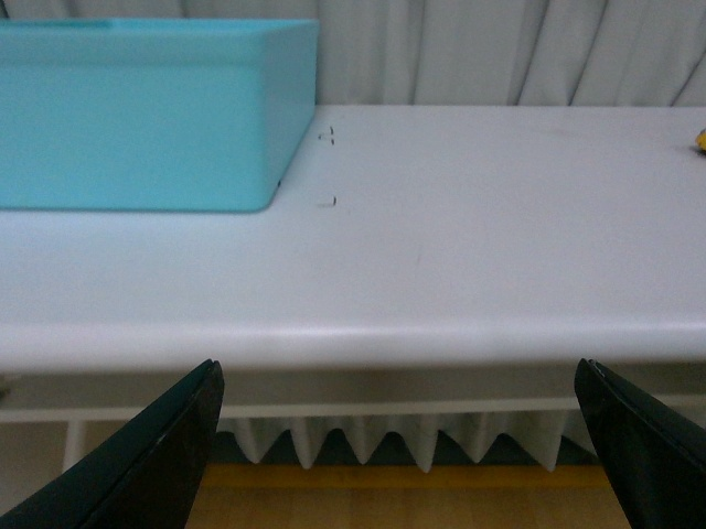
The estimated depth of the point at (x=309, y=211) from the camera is 32.7cm.
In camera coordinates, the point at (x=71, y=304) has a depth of 23.2cm.
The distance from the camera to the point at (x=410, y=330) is 22.0cm.
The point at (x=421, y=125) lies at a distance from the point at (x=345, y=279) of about 32.2cm.
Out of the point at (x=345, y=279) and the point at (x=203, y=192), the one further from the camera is the point at (x=203, y=192).
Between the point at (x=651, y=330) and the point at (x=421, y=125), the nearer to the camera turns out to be the point at (x=651, y=330).
